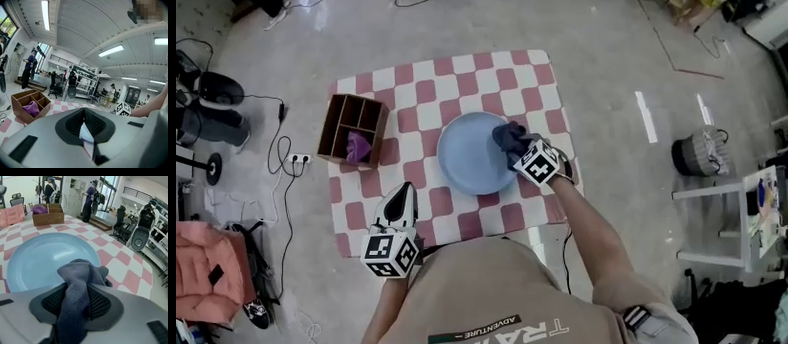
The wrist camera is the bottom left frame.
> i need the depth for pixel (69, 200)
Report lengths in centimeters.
around 208.5 cm
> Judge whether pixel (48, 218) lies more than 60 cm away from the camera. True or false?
false
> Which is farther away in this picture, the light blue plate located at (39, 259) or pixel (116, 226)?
pixel (116, 226)
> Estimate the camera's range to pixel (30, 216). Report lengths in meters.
around 1.813 m
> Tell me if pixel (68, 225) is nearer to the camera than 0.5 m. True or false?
true
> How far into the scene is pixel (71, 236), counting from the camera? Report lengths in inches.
around 9.0 in
